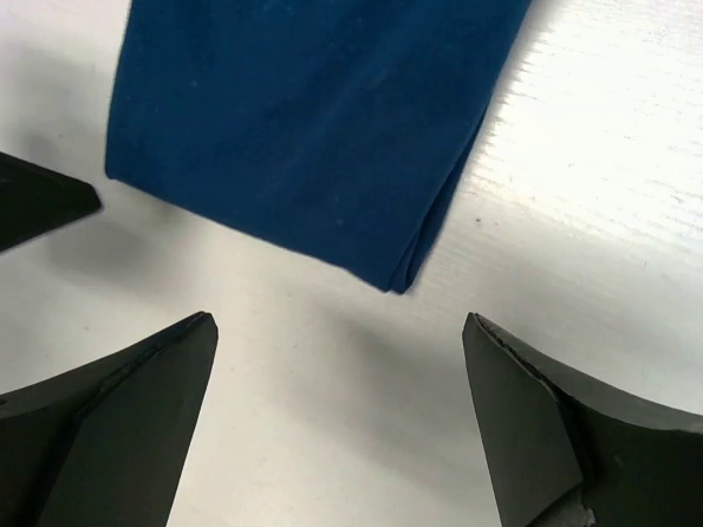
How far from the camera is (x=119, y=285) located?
311mm

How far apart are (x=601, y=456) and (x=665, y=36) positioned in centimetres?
19.2

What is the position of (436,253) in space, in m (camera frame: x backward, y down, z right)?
(-0.230, -0.005, 0.042)

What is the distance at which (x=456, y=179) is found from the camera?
0.720 feet

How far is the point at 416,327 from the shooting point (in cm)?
23.9

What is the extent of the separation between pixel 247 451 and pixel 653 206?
0.853 ft

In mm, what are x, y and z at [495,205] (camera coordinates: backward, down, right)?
(-217, -27, 68)

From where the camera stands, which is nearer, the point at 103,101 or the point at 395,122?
the point at 395,122

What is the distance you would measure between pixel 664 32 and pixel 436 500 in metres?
0.244

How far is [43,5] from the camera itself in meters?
0.304

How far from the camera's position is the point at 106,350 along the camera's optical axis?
1.061ft

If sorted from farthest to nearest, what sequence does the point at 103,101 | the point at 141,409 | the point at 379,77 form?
the point at 103,101 → the point at 379,77 → the point at 141,409

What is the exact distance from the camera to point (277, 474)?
283 millimetres

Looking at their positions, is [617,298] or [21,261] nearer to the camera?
[617,298]

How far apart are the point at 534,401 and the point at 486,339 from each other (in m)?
0.035

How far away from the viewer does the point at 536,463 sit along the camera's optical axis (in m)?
0.090

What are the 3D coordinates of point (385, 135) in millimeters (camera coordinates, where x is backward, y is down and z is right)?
(-226, -62, 17)

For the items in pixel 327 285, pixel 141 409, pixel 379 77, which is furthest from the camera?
pixel 327 285

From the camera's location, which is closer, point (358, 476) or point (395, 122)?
point (395, 122)

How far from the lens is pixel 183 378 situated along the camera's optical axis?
0.123 meters

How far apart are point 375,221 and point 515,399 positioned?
0.144 metres

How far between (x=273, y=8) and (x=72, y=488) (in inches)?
9.19

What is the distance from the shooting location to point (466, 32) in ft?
0.677
